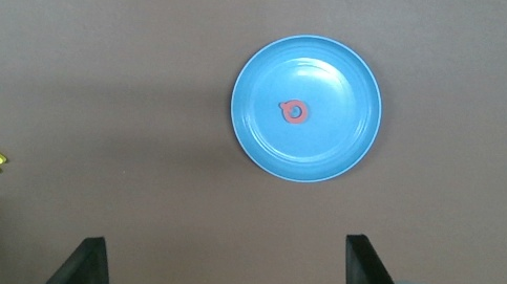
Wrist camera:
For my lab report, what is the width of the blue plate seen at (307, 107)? 198 millimetres
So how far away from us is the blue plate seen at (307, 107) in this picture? 556 millimetres
